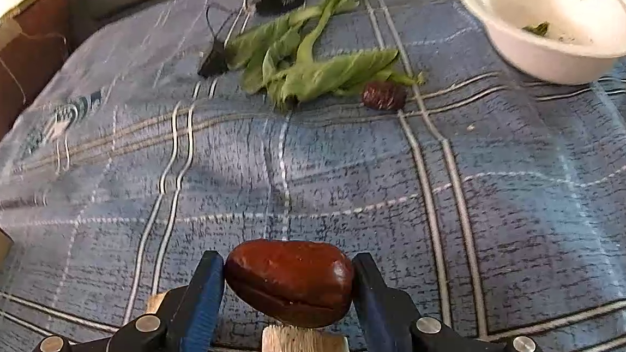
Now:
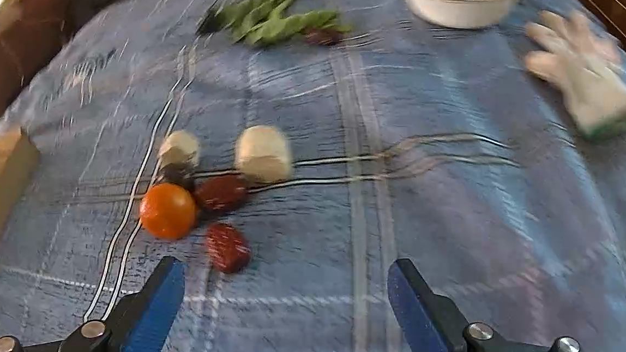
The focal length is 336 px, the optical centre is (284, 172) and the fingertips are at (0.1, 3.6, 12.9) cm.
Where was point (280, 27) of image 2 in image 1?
[316, 76]
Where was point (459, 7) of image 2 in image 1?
[572, 62]
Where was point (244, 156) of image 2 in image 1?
out of view
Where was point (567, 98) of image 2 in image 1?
out of view
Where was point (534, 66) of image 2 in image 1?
out of view
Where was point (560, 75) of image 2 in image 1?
out of view
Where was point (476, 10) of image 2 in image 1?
[589, 65]
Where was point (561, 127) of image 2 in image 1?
out of view
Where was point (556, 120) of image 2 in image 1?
out of view
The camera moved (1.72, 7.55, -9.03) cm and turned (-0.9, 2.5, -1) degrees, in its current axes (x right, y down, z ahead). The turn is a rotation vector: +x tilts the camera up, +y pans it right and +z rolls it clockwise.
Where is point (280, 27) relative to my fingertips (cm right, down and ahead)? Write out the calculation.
Same point in image 1: (316, 76)
Lens distortion: too large to triangulate
Depth ≈ 30.4 cm
Right of the camera ≈ -0.4 cm
Down from the camera ≈ -14.1 cm
Offset = (right, down, depth) − fingertips = (-0.4, -14.1, 30.4) − (0.1, 3.6, 12.9) = (-0.5, -17.7, 17.5) cm
Between the fingers? no
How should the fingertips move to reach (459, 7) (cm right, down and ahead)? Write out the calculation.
Same point in image 1: (572, 62)
Lens distortion: too large to triangulate
Depth ≈ 23.3 cm
Right of the camera ≈ 15.0 cm
Down from the camera ≈ -14.1 cm
Offset = (right, down, depth) − fingertips = (15.0, -14.1, 23.3) − (0.1, 3.6, 12.9) = (14.9, -17.7, 10.4) cm
Between the fingers? no
